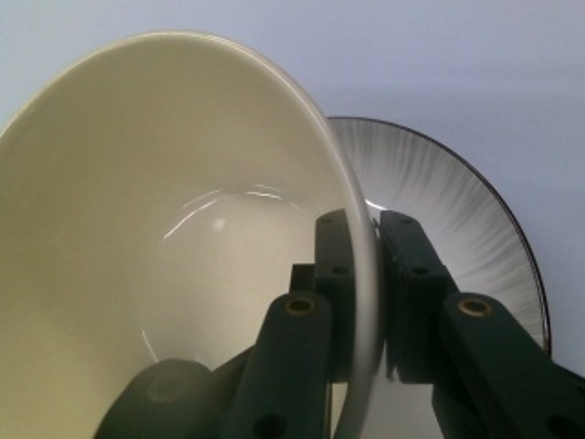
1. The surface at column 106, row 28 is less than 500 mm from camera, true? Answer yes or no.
Yes
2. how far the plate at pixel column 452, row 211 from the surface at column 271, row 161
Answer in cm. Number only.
7.9
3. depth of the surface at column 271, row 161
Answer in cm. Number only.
16.2
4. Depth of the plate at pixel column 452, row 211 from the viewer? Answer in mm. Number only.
163
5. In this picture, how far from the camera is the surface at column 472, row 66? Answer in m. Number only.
0.204
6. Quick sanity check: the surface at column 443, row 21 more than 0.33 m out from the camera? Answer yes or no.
No
